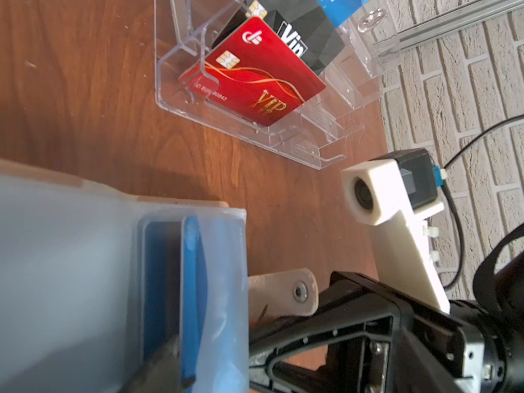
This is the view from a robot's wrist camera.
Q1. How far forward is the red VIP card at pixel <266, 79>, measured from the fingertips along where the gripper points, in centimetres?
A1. Something like 12.8 cm.

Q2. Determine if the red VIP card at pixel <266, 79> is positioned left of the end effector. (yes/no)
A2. Yes.

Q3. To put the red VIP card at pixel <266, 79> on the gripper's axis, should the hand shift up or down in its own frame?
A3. You'd move up.

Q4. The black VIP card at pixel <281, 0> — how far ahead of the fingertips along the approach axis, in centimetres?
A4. Looks like 11.9 cm.

